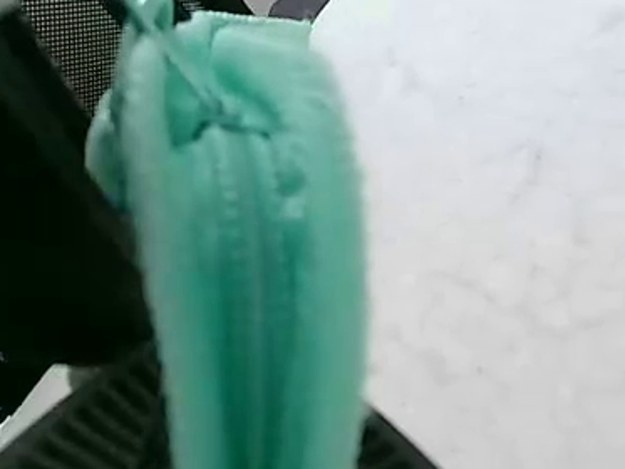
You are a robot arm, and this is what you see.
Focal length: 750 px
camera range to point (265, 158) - 8.7 cm
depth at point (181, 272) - 8.5 cm
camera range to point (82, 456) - 9.3 cm
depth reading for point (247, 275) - 8.6 cm
